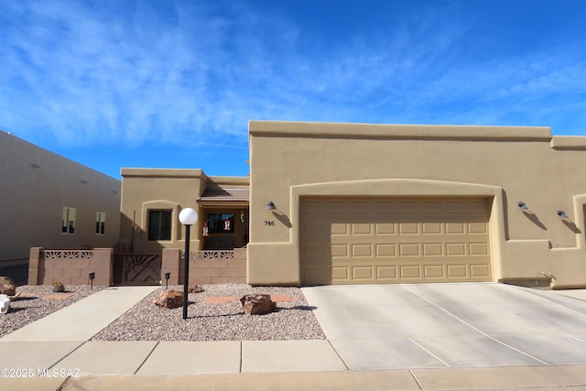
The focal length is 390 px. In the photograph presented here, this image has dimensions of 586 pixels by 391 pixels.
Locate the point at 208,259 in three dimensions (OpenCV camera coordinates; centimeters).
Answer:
(-240, 182, 1120)

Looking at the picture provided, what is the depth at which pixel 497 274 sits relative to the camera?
11039 mm

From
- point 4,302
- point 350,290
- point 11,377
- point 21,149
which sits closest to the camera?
point 11,377

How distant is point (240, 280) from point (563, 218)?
953 cm

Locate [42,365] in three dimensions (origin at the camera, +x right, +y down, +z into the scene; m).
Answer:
(-3.42, 2.32, 5.39)

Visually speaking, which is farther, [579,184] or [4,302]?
[579,184]

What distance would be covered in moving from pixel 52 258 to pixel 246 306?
6733 mm

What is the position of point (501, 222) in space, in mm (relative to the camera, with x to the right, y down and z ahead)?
(5876, 775, 11133)

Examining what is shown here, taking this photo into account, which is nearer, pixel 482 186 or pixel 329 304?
pixel 329 304

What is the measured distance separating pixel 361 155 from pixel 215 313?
5.98 meters

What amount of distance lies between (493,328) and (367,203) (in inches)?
185

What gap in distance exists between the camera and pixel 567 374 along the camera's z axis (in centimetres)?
531

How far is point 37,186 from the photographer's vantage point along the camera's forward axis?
63.3 feet

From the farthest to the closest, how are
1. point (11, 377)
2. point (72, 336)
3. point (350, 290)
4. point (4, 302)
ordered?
1. point (350, 290)
2. point (4, 302)
3. point (72, 336)
4. point (11, 377)

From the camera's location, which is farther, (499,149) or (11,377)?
(499,149)

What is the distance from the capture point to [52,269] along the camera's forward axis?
11.1m

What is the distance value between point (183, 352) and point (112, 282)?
20.7ft

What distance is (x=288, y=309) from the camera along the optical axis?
8367 millimetres

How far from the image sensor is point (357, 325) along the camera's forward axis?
24.6 ft

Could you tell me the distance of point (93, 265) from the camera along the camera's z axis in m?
11.1

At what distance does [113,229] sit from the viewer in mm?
28406

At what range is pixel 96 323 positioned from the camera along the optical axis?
7.39 metres

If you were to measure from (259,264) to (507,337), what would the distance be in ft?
19.5
